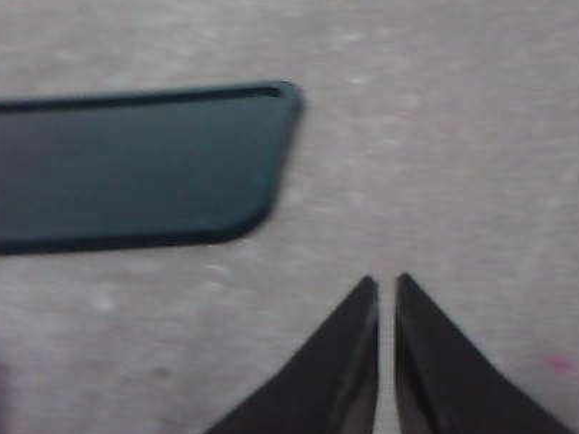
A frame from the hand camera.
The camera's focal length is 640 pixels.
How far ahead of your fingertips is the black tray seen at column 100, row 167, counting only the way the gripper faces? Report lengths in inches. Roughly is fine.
10 in
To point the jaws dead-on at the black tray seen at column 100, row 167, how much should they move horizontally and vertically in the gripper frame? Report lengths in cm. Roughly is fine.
17 cm to the left / 9 cm down
